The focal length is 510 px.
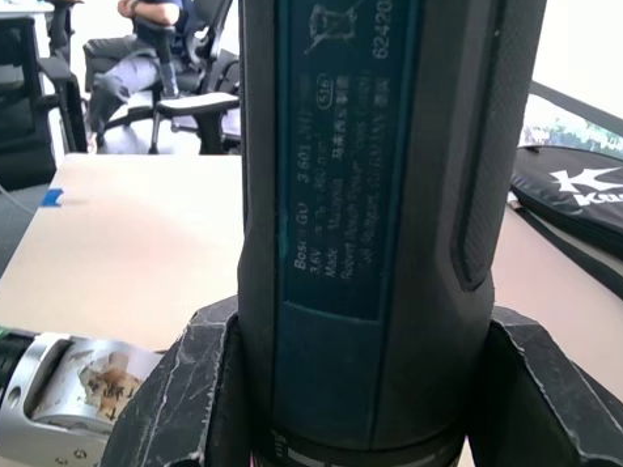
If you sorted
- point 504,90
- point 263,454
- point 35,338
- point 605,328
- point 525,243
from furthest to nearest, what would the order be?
point 525,243 → point 605,328 → point 35,338 → point 263,454 → point 504,90

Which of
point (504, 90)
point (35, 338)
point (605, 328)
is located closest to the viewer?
point (504, 90)

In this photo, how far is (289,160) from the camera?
6.1 centimetres

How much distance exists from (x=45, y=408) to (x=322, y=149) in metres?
0.215

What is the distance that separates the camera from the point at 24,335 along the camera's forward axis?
0.239 metres

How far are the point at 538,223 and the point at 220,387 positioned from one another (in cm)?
60.8

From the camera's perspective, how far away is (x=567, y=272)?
51.5 centimetres

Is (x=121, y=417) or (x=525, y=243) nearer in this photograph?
(x=121, y=417)

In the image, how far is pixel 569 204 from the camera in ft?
1.941

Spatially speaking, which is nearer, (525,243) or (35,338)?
(35,338)

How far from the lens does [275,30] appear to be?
0.191 ft

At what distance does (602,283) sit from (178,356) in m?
0.526

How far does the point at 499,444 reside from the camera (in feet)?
0.239

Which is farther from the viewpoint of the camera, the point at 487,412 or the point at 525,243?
the point at 525,243

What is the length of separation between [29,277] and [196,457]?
0.420 m

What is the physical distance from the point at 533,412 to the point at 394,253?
0.027 meters

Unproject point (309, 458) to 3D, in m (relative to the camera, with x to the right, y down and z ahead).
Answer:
(0.000, 0.033, 0.074)

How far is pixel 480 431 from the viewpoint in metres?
0.079

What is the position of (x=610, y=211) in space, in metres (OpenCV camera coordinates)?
(0.339, -0.026, 0.579)

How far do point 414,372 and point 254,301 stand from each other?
2.3 centimetres

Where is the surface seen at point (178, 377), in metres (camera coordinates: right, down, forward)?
(-0.017, 0.019, 0.067)

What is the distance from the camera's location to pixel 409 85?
55mm

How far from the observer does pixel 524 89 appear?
0.061 m
